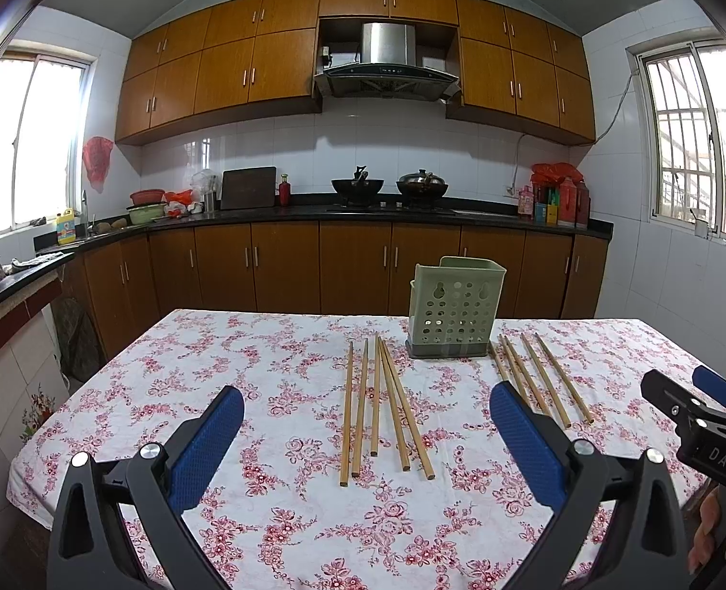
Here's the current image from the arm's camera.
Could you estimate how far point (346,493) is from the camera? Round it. Approximately 21 centimeters.
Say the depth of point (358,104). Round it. Approximately 179 centimeters.
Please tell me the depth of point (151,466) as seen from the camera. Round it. Approximately 6 centimeters.
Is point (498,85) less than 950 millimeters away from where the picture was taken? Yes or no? No.
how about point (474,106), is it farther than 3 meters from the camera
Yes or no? No.
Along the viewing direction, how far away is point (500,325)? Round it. Approximately 55 centimeters.
